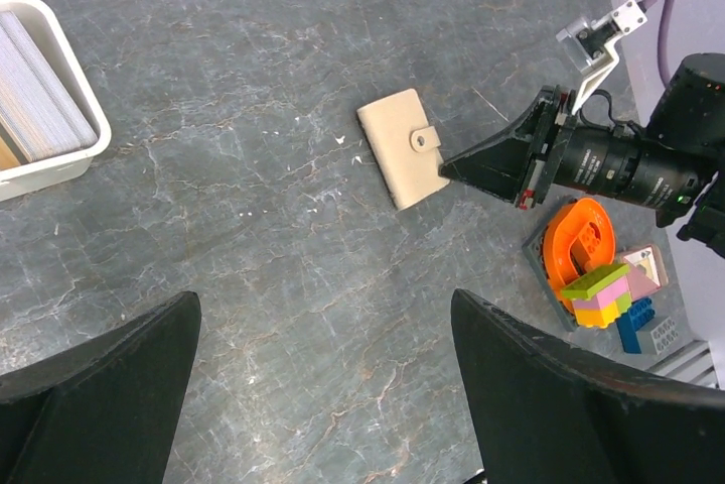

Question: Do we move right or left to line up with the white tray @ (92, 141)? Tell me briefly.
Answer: Left, no doubt.

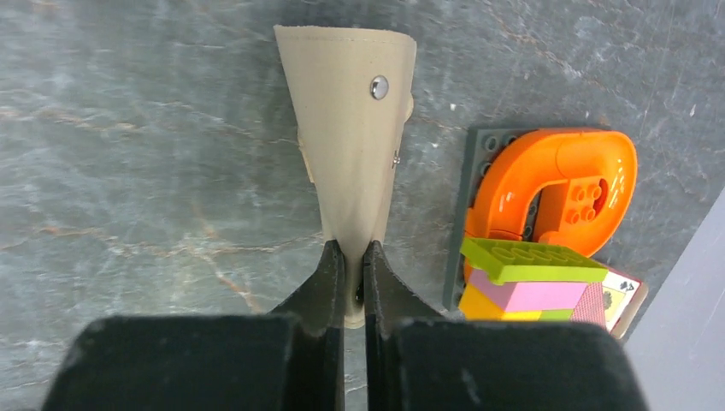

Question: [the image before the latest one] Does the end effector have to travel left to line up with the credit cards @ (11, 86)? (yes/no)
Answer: Yes.

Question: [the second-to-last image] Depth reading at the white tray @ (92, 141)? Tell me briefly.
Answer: 25.4 cm from the camera.

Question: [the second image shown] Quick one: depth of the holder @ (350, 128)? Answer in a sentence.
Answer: It's roughly 11.7 cm from the lens.

